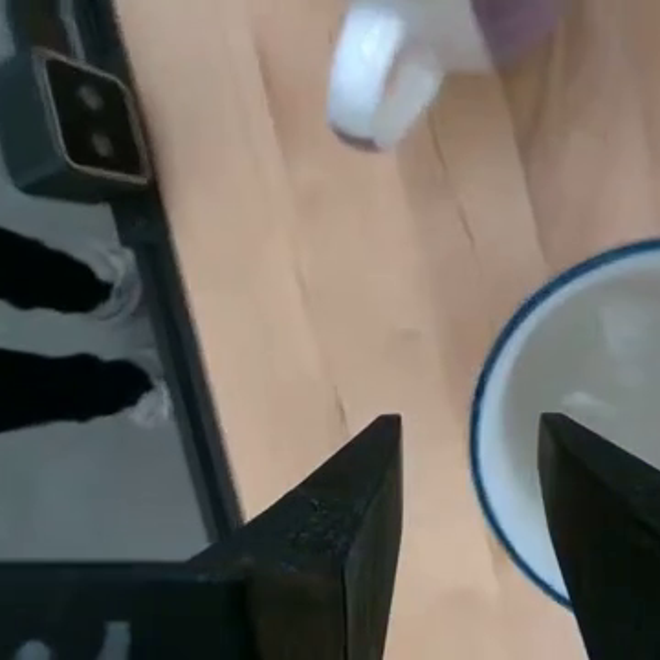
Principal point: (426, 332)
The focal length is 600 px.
<question>Suppose the camera sits at the origin with axes x right, y down, z forward. Where, in inches, is the white handle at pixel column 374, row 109?</question>
<answer>(-0.5, -2.3, 6.1)</answer>
